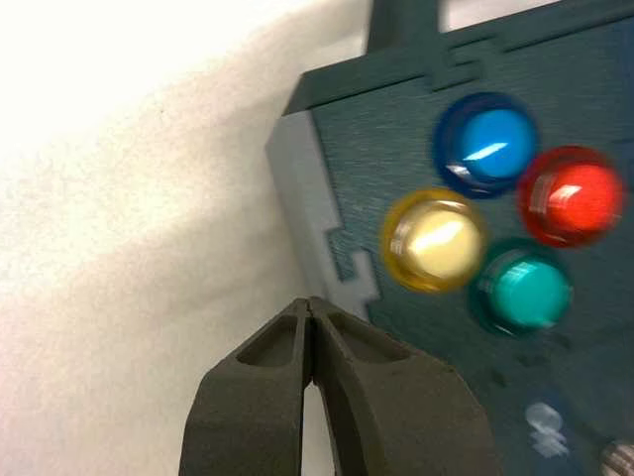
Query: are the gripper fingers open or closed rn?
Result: closed, tips together
Query: What distance is the yellow button at pixel [434, 239] from the camera at (inches)?
Result: roughly 5.5 inches
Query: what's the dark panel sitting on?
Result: It's on a flat, pale beige surface that looks like a tabletop.
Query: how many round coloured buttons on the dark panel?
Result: four
